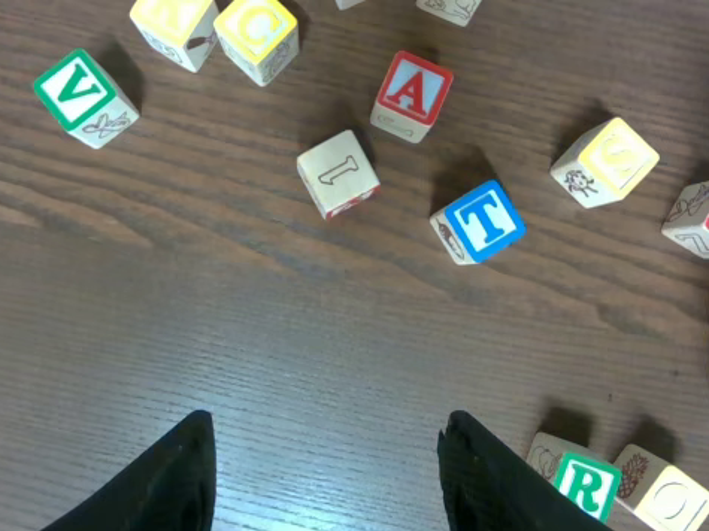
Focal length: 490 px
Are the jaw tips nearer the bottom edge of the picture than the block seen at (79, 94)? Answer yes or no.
yes
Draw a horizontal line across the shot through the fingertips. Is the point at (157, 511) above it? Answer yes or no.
no
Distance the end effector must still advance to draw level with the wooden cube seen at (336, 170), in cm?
15.2 centimetres
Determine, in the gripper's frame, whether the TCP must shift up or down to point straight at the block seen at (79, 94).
up
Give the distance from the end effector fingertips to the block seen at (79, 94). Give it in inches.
8.1 inches
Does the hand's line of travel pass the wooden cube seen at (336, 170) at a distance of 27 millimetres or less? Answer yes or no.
yes
